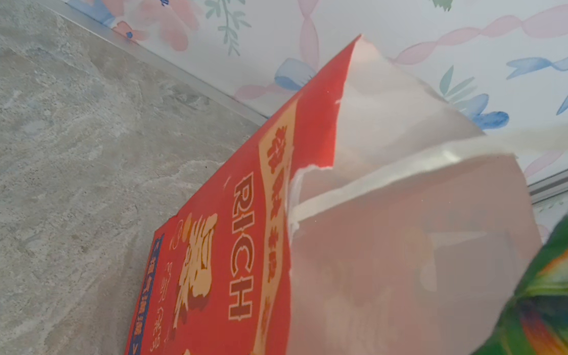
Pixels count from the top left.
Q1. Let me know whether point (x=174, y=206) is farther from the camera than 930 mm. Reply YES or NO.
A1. NO.

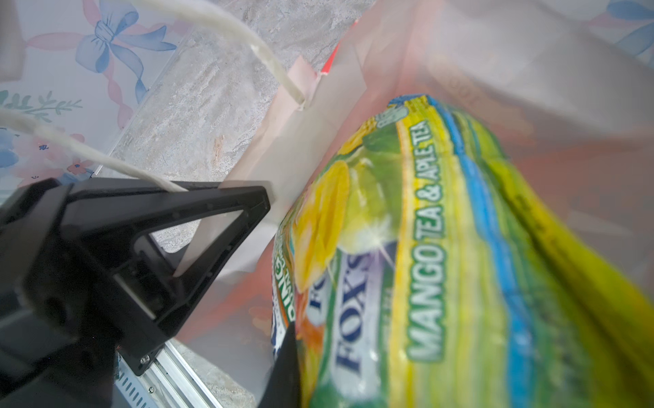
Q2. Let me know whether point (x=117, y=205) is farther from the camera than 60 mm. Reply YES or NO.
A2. YES.

